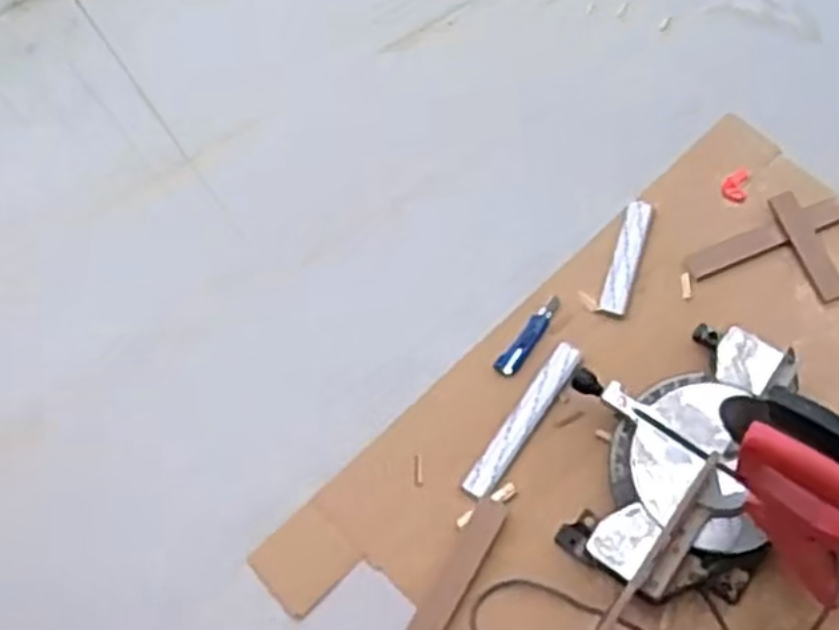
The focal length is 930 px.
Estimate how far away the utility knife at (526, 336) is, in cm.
161.3
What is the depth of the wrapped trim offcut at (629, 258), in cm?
169.0
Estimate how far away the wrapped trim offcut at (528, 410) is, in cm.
153.4
